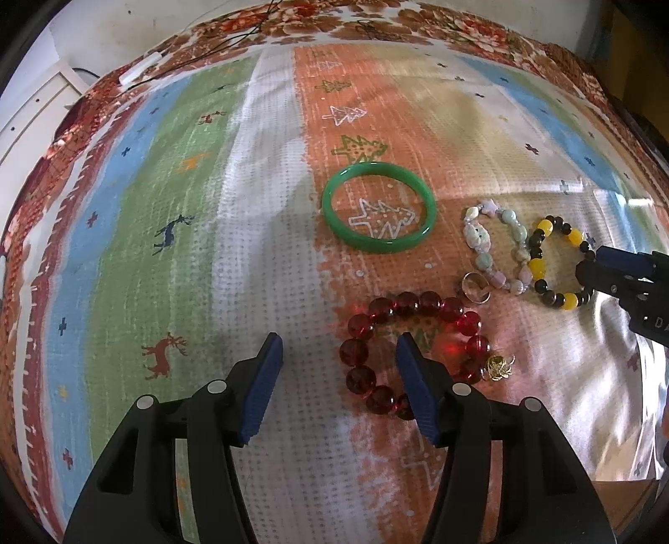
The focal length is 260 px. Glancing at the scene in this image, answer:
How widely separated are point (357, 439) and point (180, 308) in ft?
0.387

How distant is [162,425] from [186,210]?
15.0 centimetres

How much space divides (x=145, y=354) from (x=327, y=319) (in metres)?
0.112

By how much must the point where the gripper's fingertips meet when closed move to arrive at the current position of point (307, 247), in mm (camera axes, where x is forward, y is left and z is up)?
(15, 18, 51)

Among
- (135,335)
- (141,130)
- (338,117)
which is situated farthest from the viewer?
(141,130)

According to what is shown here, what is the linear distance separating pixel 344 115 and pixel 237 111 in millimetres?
119

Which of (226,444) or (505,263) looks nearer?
(226,444)

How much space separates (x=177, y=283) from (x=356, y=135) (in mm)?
176

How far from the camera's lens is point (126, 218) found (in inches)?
6.37

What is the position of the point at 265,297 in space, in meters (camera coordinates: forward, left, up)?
(0.132, 0.039, -0.011)

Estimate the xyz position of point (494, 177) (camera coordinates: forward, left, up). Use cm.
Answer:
(16.9, -12.6, 8.0)

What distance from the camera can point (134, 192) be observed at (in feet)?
0.576

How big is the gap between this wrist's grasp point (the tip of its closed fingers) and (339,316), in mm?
15

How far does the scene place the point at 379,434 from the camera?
0.335 feet

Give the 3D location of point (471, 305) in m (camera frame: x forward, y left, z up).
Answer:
(0.130, -0.074, -0.016)

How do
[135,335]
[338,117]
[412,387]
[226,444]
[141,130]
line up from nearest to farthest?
[226,444]
[412,387]
[135,335]
[338,117]
[141,130]

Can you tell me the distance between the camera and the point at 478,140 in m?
0.190

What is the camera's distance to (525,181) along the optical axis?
168mm

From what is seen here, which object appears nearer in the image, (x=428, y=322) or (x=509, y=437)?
(x=509, y=437)

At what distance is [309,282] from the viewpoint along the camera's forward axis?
0.446 ft

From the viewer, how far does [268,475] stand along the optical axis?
9.0 cm

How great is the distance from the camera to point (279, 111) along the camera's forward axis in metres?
0.214

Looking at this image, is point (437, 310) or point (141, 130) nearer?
point (437, 310)

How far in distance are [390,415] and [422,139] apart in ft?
0.674

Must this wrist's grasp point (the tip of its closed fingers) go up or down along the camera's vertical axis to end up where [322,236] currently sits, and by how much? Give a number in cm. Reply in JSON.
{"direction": "up", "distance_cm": 5.8}

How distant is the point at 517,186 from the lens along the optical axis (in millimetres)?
165

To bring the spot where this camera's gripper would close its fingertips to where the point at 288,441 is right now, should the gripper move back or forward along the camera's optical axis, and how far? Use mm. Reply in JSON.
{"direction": "back", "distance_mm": 32}
